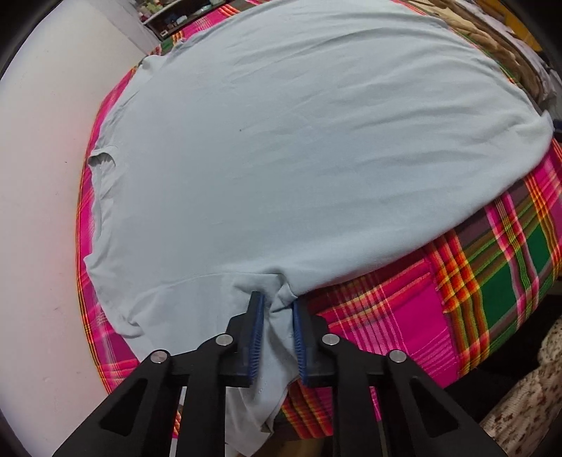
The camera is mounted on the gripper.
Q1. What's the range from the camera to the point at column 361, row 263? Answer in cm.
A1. Roughly 10.3 cm.

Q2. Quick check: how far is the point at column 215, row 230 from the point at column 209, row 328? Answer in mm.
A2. Estimated: 61 mm.

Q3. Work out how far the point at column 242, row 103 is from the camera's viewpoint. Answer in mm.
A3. Its depth is about 145 mm.

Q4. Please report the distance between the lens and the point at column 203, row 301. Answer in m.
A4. Roughly 0.126 m.

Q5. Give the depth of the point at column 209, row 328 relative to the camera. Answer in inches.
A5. I'd say 4.7 in.

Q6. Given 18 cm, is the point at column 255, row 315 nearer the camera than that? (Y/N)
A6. Y

